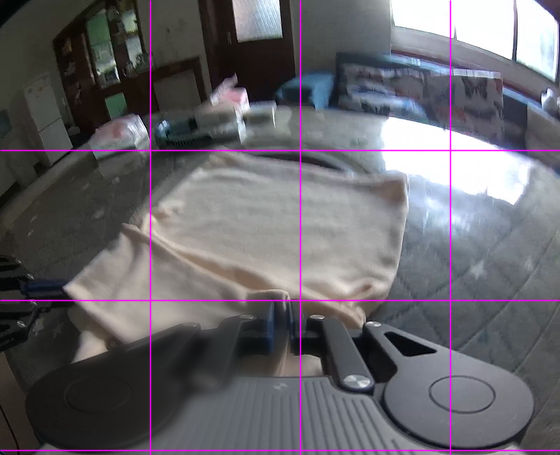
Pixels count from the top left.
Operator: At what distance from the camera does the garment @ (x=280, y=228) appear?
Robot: approx. 10.0 in
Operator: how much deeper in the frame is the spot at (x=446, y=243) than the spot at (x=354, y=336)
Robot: approx. 5.3 in
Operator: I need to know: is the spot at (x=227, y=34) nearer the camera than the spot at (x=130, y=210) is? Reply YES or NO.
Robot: NO
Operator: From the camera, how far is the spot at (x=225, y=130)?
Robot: approx. 16.7 in
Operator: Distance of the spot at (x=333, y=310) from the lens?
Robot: approx. 6.3 in
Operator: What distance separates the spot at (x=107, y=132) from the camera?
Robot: approx. 17.7 in
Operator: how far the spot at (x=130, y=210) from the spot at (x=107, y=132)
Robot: approx. 12.3 in
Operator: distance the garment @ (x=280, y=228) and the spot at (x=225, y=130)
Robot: approx. 10.7 in
